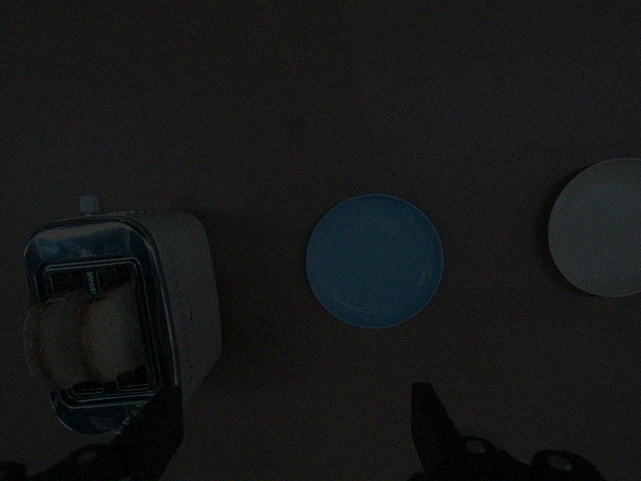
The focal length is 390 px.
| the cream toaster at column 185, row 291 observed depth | 46.9 cm |
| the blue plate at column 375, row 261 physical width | 20.2 cm |
